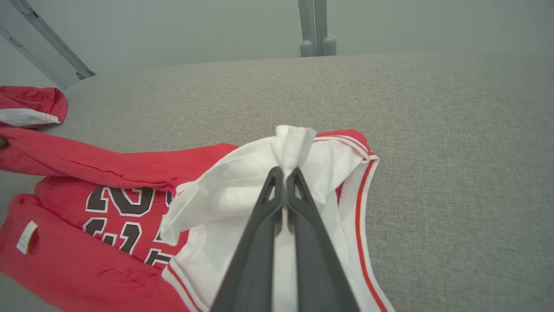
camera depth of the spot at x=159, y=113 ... 32.5 centimetres.
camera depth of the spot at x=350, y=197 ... 18.2 centimetres.
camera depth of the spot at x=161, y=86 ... 37.7 centimetres.
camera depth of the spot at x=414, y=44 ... 50.3 centimetres.
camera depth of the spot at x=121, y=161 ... 23.4 centimetres.
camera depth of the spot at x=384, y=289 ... 14.6 centimetres.
